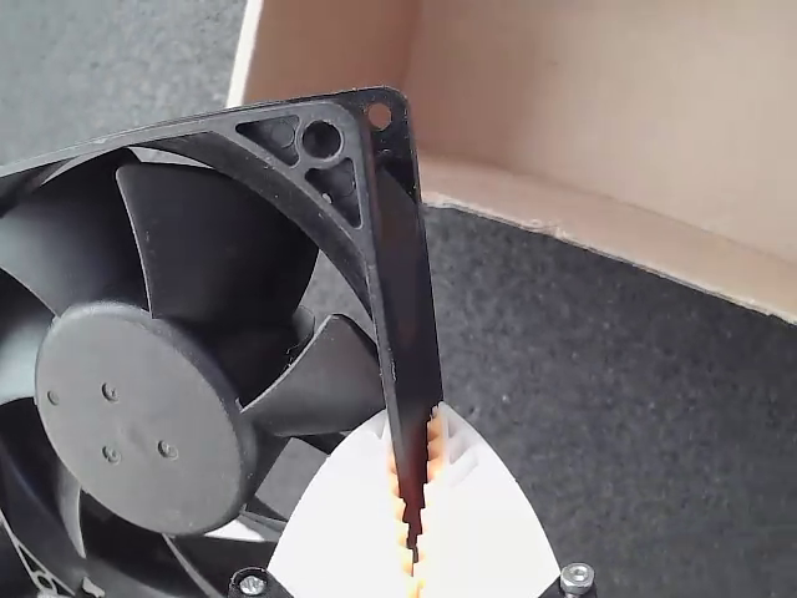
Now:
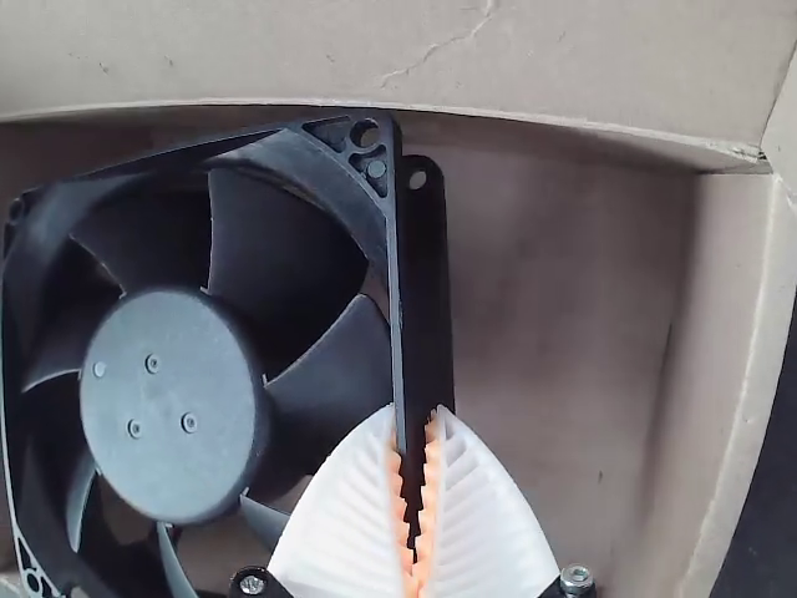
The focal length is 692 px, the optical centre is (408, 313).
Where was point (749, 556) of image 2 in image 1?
out of view
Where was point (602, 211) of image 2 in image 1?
out of view
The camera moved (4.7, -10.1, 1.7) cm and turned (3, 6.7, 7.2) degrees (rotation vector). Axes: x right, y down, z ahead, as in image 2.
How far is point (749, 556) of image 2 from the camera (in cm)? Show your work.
Match in image 1: out of view, so can't triangulate
Depth by eye ≈ 17.6 cm
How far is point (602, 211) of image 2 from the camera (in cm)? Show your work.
Match in image 1: out of view, so can't triangulate
Depth by eye ≈ 16.8 cm
